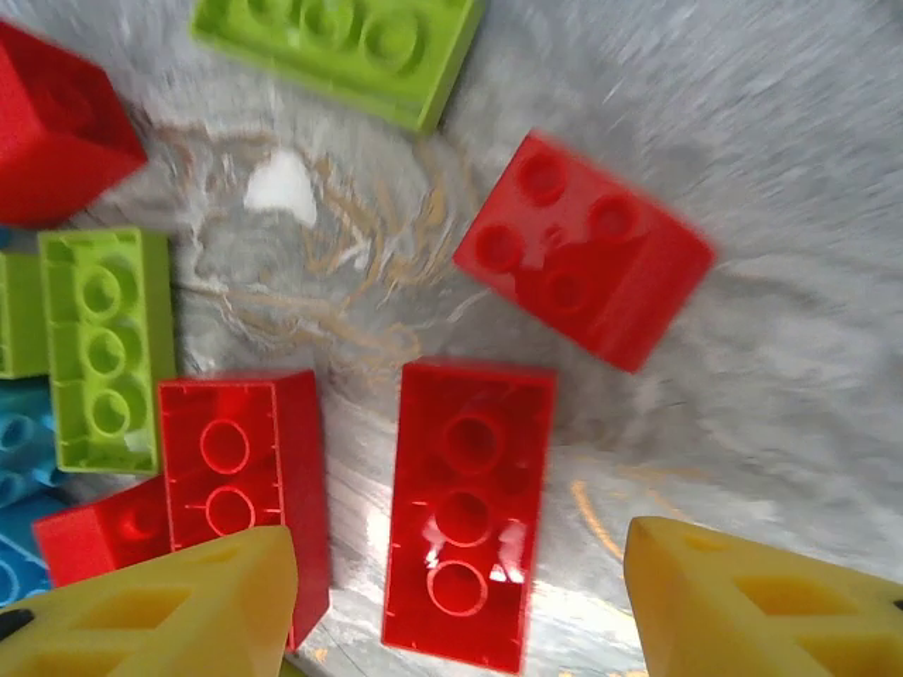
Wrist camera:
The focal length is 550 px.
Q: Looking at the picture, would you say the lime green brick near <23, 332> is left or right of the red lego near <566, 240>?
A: left
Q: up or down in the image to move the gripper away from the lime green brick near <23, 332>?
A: down
